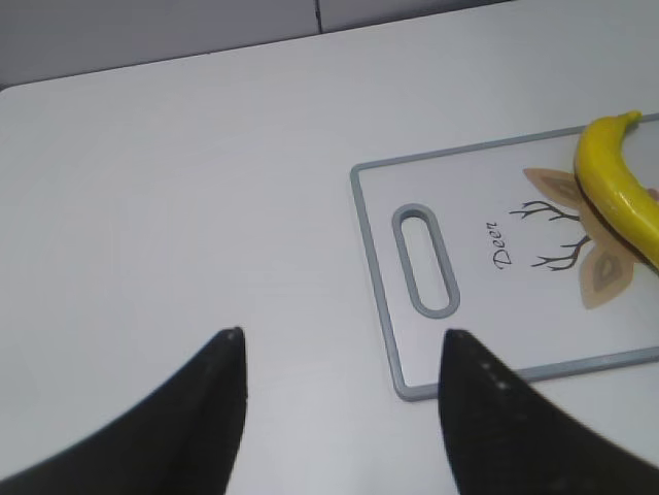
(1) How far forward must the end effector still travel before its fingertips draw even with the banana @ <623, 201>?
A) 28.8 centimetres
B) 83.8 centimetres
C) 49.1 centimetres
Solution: A) 28.8 centimetres
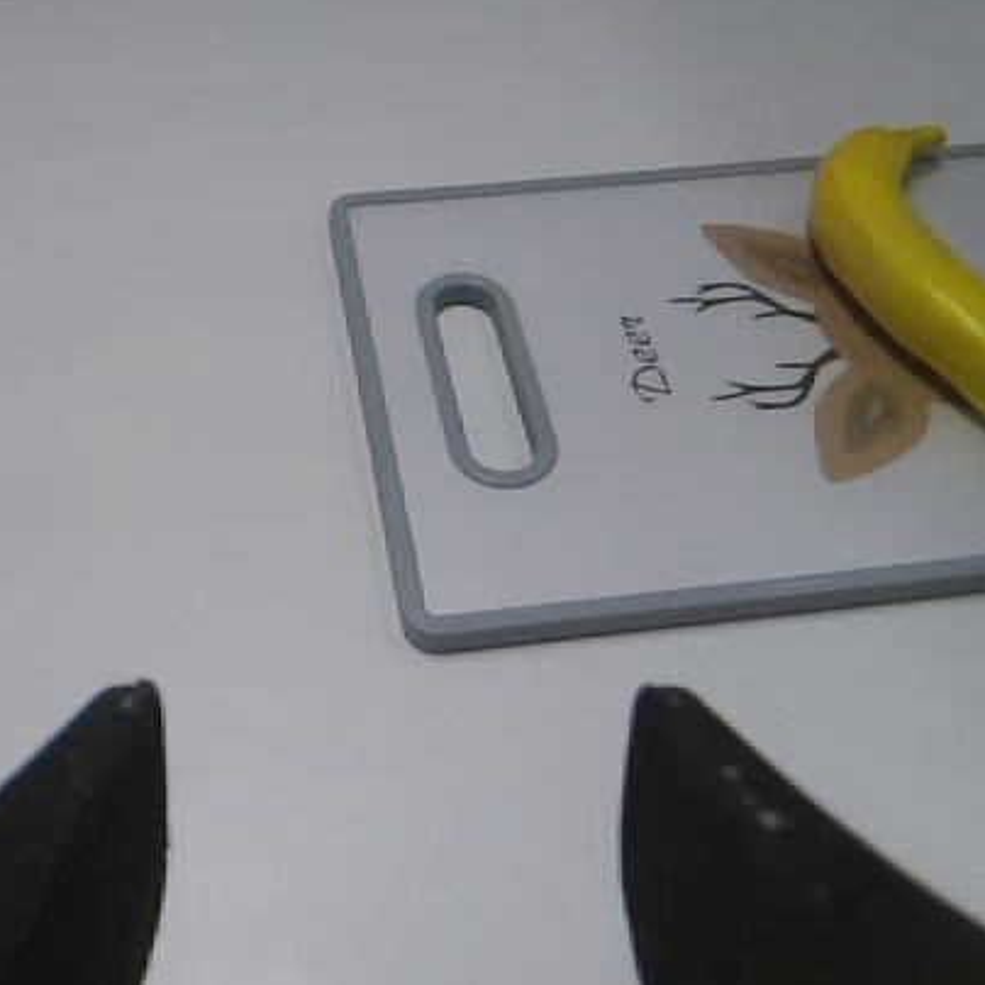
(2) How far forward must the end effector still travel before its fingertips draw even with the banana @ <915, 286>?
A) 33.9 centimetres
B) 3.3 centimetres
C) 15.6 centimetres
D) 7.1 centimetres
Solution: A) 33.9 centimetres
